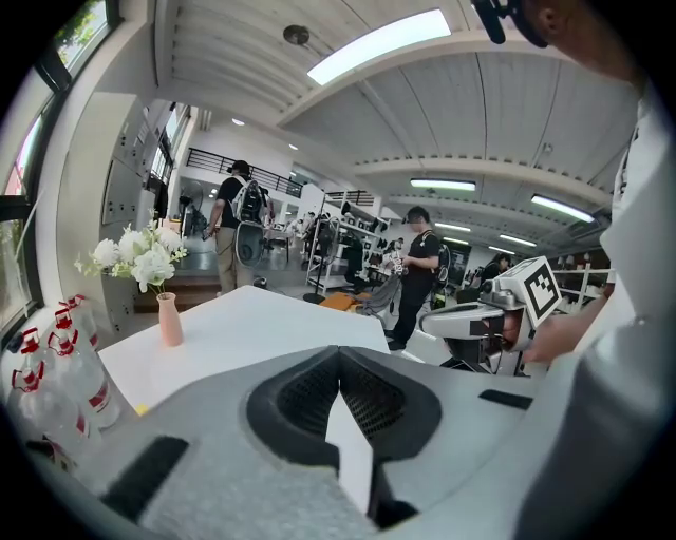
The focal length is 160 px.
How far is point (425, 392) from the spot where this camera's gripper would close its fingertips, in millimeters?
69

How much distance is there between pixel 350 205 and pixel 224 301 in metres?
2.839

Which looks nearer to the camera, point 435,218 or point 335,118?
point 335,118

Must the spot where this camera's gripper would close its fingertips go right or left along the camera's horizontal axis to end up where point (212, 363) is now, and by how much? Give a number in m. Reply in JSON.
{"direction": "left", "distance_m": 0.305}

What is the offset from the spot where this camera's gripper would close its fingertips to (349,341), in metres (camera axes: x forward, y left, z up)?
(0.429, -0.034, -0.213)

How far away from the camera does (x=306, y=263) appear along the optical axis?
13.266 ft

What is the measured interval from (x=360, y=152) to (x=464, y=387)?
3660 mm

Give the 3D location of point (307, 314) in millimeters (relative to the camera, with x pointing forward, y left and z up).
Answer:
(666, 127, -207)

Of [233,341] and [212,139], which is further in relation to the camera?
[212,139]

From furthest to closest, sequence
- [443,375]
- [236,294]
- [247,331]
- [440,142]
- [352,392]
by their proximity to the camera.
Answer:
[440,142] → [236,294] → [247,331] → [352,392] → [443,375]

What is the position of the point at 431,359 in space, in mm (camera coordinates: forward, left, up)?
(1627, -1150, -1132)

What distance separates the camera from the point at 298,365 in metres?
0.075

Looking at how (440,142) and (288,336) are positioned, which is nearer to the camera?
(288,336)

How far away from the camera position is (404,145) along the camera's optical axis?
2191 mm

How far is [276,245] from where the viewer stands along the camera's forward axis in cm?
424.2

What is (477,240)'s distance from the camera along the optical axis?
3927 millimetres

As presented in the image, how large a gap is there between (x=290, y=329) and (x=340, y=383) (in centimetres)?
48.4

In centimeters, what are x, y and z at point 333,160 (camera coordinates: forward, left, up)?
(309.2, 9.0, 231.3)

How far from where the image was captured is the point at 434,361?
159.0cm

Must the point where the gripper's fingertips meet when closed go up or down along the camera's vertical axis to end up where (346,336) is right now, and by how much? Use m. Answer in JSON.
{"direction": "down", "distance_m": 0.209}

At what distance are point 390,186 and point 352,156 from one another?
1.393 m

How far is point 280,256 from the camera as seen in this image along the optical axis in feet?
13.839

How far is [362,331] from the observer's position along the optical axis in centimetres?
62.6

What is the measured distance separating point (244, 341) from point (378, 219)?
404.1 centimetres

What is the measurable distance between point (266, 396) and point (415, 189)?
4662mm

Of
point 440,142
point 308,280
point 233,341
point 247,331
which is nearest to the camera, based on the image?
point 233,341

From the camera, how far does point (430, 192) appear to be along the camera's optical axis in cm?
297.1
